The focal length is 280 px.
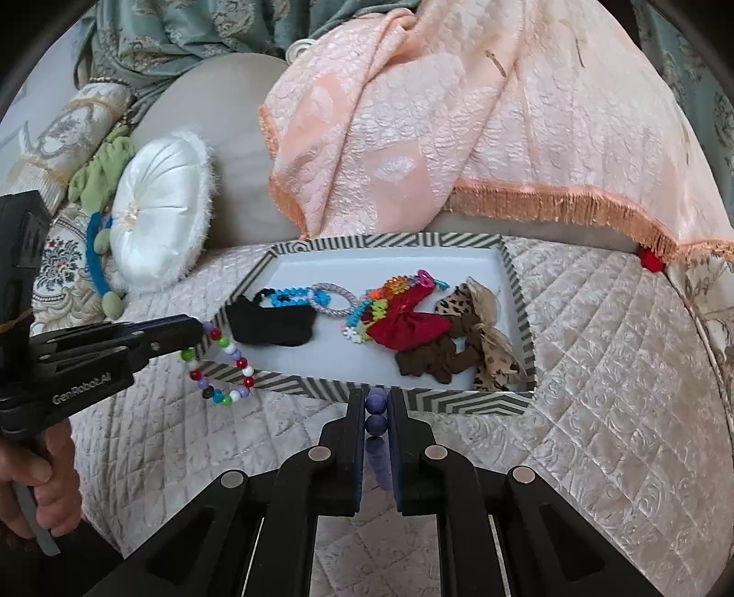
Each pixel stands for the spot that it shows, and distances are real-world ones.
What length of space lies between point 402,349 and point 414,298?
0.065m

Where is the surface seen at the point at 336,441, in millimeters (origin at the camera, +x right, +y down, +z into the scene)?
(-11, 37, 86)

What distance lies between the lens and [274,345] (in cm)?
29.9

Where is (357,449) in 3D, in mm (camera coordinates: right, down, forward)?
(-4, 39, 83)

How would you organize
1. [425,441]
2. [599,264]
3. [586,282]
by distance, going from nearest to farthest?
[425,441] < [586,282] < [599,264]

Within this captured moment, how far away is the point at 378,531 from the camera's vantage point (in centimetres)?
15.1

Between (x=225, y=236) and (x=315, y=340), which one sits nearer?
(x=315, y=340)

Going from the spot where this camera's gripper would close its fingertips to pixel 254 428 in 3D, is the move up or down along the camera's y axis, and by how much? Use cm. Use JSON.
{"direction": "down", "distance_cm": 5.5}

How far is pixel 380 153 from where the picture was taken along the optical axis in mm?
370

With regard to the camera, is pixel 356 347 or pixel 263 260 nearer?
pixel 356 347

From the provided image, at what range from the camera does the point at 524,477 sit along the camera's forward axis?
0.060 metres

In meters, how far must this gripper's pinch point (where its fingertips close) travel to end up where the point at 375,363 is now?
0.129

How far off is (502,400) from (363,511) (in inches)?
4.89

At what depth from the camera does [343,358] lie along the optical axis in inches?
10.64

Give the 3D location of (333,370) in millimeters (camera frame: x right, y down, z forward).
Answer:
(-33, 42, 262)

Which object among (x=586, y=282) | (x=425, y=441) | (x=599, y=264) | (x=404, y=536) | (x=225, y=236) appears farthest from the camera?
(x=225, y=236)

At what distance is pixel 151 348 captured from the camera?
12.6 centimetres

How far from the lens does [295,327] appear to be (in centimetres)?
27.6

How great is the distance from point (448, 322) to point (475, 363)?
40mm

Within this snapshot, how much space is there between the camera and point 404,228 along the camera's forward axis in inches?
16.37

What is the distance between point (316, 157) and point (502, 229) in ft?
1.028

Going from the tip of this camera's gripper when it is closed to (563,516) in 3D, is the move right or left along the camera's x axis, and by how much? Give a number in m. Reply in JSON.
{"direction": "right", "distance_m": 0.046}

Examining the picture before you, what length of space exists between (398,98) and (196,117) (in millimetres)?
458

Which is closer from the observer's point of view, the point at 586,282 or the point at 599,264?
the point at 586,282

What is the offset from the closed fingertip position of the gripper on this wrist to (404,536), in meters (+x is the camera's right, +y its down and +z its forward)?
(0.022, 0.099, 0.017)

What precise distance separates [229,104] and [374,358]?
1.930ft

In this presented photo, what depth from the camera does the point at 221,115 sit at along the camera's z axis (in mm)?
412
